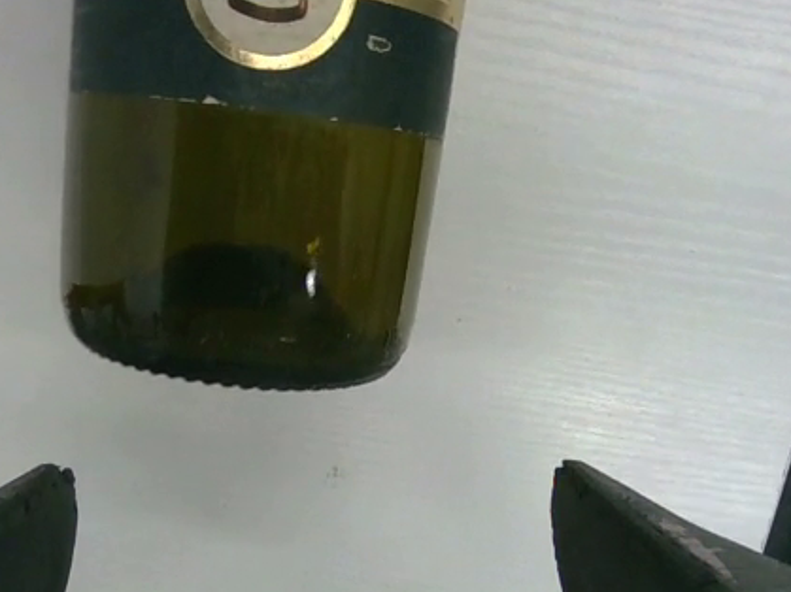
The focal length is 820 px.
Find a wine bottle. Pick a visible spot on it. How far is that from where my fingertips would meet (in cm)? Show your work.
Where the fingertips would meet: pixel (310, 476), depth ≈ 14.9 cm
Wine bottle: pixel (259, 70), depth ≈ 12.9 cm
Forward = object depth − fingertip depth = 12.9 − 14.9 = -2.0 cm
Right of the fingertips ≈ -0.8 cm
Down from the fingertips ≈ -6.7 cm
Total distance = √(forward² + right² + down²) = √((-2.0)² + (-0.8)² + (-6.7)²) = 7.0 cm
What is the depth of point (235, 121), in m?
0.131
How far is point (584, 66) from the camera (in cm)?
24.1
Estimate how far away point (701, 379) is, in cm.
25.8
